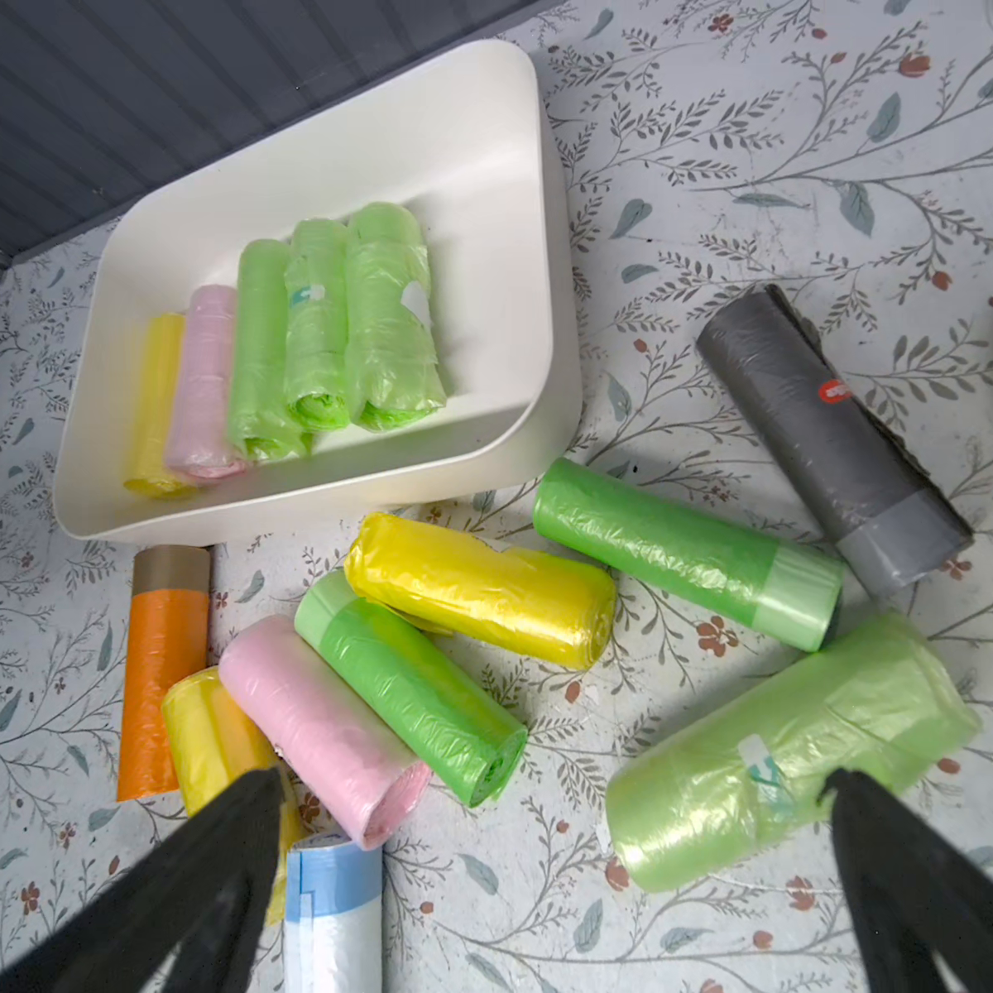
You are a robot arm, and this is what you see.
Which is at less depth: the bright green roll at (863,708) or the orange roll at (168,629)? That's the bright green roll.
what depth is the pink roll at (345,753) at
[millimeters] Somewhere near 283 mm.
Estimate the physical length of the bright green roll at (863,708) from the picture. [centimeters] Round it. About 14 cm.
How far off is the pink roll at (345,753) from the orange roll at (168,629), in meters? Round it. 0.17 m
